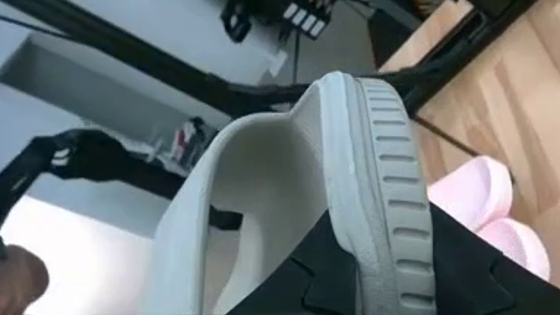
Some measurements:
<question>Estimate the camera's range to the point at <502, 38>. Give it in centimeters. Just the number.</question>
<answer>61.7</answer>
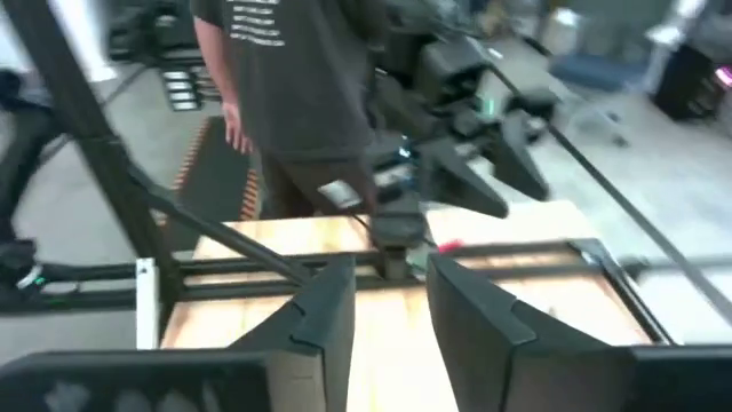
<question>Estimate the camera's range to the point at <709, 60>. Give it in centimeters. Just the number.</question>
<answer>260.9</answer>
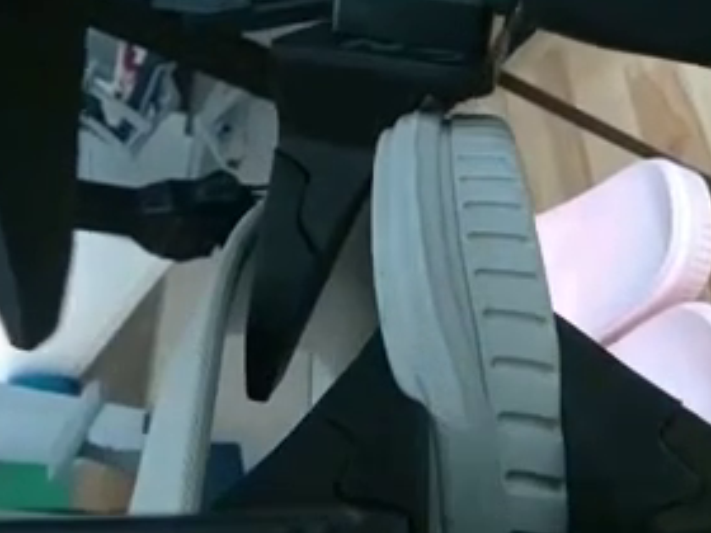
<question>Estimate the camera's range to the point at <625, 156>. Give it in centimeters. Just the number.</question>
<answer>53.4</answer>
